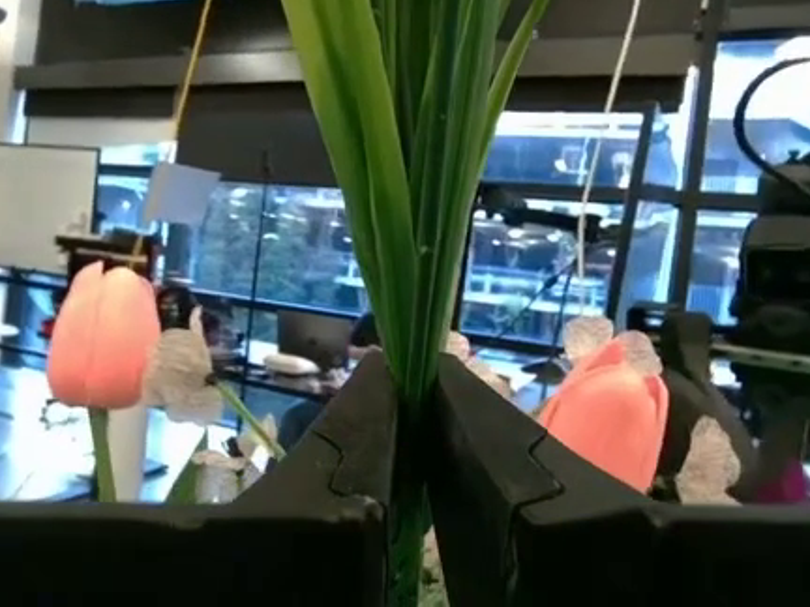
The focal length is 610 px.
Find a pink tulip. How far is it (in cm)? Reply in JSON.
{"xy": [109, 326], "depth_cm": 19.1}
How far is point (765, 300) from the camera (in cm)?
38.8
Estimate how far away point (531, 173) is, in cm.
326.3
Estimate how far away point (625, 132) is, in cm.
305.9
